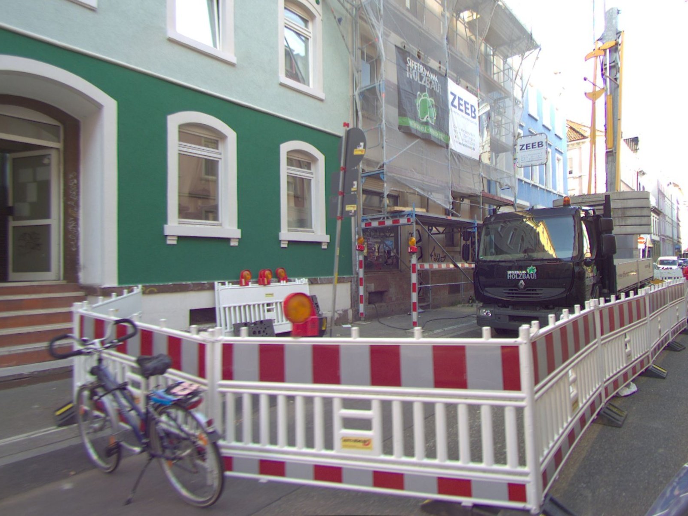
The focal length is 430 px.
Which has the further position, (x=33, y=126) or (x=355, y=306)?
(x=355, y=306)

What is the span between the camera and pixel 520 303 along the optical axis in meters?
8.29

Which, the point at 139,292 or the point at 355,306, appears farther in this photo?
the point at 355,306

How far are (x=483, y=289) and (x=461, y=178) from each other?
711cm

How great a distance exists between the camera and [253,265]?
8.25m

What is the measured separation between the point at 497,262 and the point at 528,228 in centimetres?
166

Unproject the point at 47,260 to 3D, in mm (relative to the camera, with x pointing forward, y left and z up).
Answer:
(6934, 4724, -37)

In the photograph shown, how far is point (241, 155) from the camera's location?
809 cm

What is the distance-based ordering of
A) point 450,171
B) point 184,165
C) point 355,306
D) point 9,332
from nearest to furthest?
point 9,332, point 184,165, point 355,306, point 450,171

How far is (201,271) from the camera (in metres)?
7.45

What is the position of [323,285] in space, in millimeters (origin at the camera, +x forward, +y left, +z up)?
(9611, 464, -601)

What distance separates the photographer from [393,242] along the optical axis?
1208 centimetres

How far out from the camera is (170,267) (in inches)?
278

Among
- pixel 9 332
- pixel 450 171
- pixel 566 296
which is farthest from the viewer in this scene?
pixel 450 171

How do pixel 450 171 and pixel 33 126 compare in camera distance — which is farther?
pixel 450 171

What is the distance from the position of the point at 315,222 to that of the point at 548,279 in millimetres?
4974

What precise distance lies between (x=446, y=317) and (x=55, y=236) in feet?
27.6

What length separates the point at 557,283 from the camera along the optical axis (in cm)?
748

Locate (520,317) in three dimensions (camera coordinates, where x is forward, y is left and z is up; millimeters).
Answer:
(8267, -3465, -1115)

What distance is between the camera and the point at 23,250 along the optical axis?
25.9ft

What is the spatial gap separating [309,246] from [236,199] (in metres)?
2.00

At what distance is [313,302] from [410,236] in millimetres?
4844

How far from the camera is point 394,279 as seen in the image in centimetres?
1155
